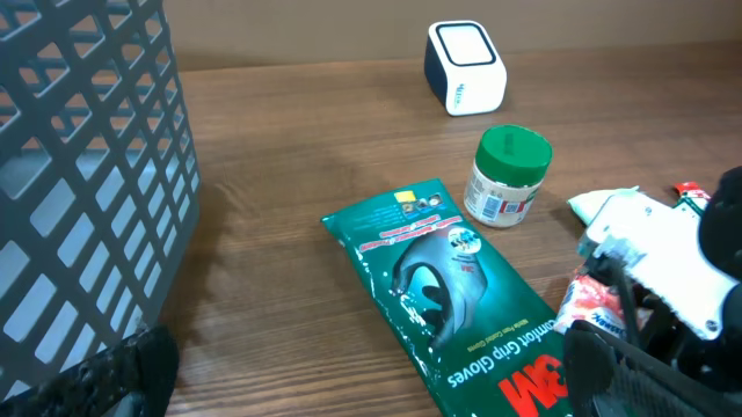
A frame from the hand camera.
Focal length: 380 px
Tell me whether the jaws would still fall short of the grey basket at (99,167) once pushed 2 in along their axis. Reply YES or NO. YES
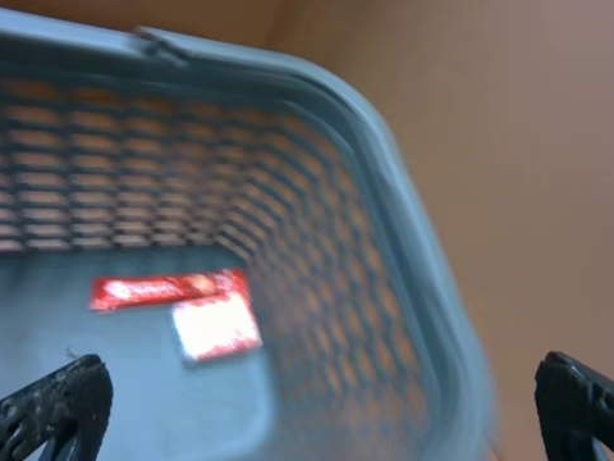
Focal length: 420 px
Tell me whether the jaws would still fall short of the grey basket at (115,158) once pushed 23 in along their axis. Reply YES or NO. NO
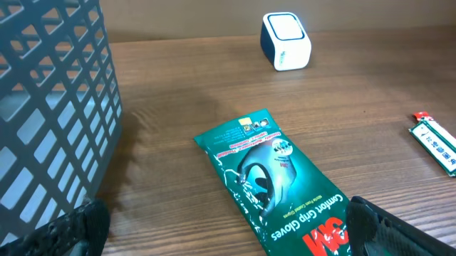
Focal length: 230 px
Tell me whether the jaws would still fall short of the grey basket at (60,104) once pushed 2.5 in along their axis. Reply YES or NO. YES
